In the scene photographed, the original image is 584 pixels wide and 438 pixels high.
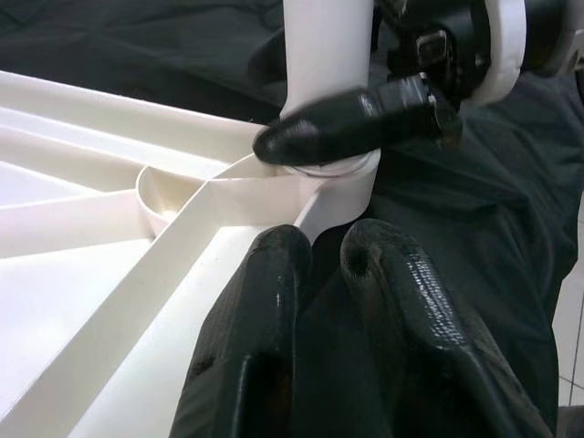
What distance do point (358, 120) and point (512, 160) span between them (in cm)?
18.5

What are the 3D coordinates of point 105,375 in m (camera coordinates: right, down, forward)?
(-0.069, 0.058, 0.135)

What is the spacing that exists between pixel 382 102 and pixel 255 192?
72mm

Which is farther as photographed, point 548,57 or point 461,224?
point 461,224

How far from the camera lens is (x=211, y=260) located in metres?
0.177

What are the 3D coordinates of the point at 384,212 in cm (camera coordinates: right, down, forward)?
(5.6, -0.4, 23.3)

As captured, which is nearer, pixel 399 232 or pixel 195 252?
pixel 399 232

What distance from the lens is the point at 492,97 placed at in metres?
0.149

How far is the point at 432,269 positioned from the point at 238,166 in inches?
5.13

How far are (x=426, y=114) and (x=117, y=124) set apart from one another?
0.178m

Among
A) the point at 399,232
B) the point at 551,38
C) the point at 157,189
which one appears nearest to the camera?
the point at 399,232

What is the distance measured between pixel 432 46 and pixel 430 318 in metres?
0.123

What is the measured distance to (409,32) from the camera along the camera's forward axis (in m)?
0.148

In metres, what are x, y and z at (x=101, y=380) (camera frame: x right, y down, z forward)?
(-0.070, 0.059, 0.134)

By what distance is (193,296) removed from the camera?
16.3 centimetres

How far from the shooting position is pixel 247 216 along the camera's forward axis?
0.612 ft

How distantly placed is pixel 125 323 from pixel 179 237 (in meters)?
0.041

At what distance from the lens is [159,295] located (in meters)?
0.157

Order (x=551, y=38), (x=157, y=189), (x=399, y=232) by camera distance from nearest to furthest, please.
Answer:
(x=399, y=232) → (x=551, y=38) → (x=157, y=189)

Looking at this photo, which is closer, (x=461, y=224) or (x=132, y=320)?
(x=132, y=320)

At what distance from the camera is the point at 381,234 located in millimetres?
82

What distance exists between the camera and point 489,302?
0.196m

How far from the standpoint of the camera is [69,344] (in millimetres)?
119
